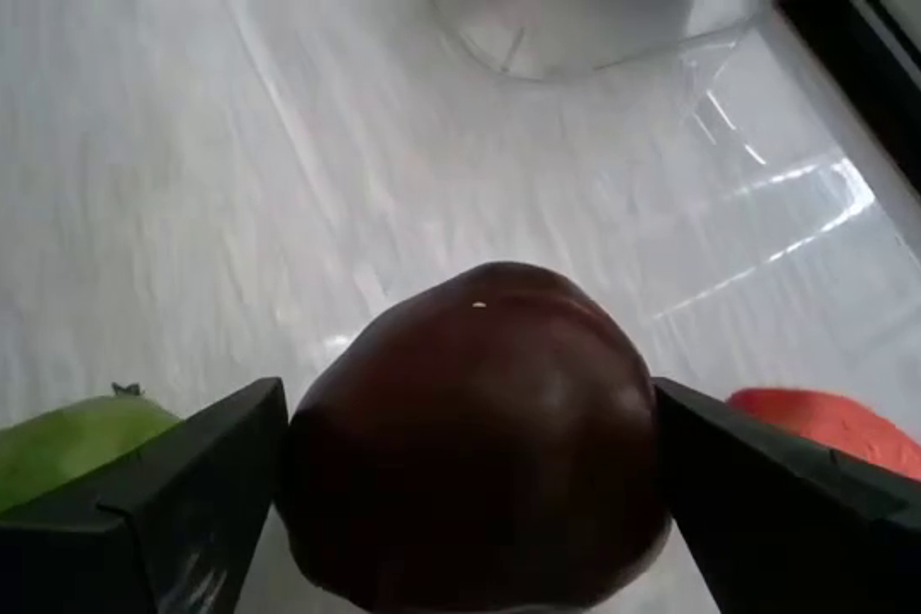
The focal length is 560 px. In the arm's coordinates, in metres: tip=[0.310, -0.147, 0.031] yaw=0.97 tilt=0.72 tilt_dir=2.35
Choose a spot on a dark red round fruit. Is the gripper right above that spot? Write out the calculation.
Dark red round fruit: pixel (474, 447)
Going straight down, the gripper lands at: (463, 403)
Offset right in the image ≈ -0.003 m
Offset up in the image ≈ -0.011 m
Image right, in the arm's axes = (cos(yaw), sin(yaw)) = (cos(0.97), sin(0.97)) = (0.565, 0.825)
Image up, in the arm's axes = (-sin(yaw), cos(yaw)) = (-0.825, 0.565)
Move = offset right * image right + offset up * image up = -0.003 * (0.565, 0.825) + (-0.011) * (-0.825, 0.565) = (0.007, -0.009) m
Goal = tip + move = (0.310, -0.147) + (0.007, -0.009) = (0.317, -0.156) m
Length of the move = sqrt(0.007^2 + (-0.009)^2) = 0.011 m
Lined up (within 0.02 m)? 0.011 < 0.02, so yes
